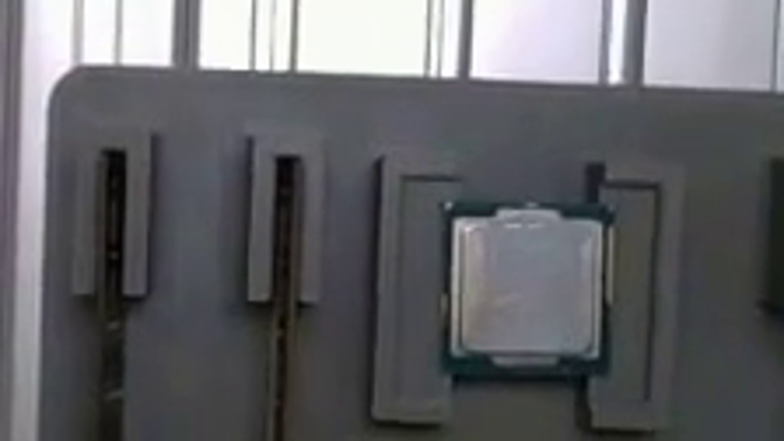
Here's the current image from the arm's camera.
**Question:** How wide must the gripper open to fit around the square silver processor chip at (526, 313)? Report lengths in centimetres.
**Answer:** Approx. 3.3 cm.

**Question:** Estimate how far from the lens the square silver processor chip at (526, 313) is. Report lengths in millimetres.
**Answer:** Approx. 296 mm.

